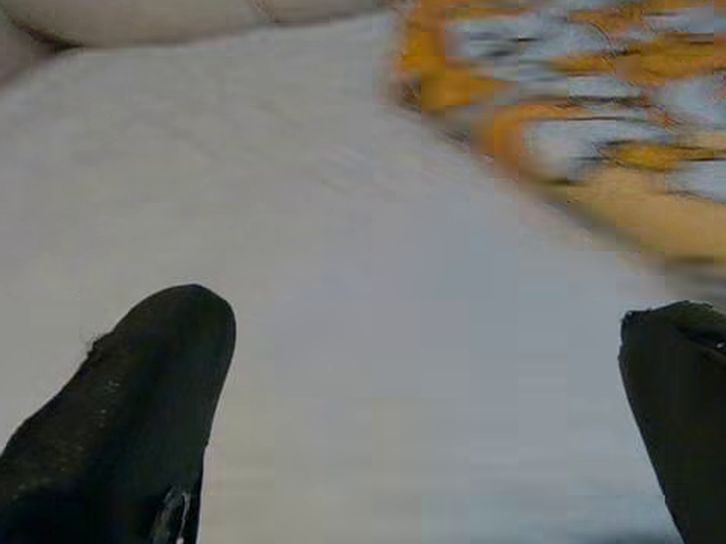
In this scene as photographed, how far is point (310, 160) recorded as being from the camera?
0.675 meters

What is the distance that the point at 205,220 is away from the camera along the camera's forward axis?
1.950 feet

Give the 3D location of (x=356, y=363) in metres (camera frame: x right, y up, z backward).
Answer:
(-0.005, -0.060, -0.409)

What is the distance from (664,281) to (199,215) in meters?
0.410

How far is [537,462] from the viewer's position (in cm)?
32.9

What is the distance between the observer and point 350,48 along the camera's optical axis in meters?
1.004

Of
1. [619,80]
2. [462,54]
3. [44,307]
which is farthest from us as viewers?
[462,54]

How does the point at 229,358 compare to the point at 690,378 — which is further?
the point at 229,358

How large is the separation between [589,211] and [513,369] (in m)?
0.173

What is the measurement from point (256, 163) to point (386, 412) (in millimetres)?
398

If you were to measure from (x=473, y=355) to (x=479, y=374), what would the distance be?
1.7 cm

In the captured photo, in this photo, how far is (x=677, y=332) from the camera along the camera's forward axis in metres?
0.084

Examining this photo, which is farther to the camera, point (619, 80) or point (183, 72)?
point (183, 72)

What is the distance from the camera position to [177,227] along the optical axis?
1.924 feet

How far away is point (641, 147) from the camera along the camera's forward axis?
0.527 metres

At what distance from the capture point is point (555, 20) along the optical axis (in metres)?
0.910

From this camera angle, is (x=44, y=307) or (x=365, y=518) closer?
(x=365, y=518)

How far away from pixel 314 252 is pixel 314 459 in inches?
8.41

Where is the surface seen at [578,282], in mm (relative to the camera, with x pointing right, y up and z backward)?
(155, -8, -447)

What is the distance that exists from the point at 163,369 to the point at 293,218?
50.9cm

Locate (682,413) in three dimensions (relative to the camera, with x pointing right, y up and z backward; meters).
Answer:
(0.043, -0.019, -0.083)

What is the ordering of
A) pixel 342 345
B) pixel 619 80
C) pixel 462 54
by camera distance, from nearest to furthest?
pixel 342 345 → pixel 619 80 → pixel 462 54

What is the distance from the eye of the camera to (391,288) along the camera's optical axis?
1.544 ft
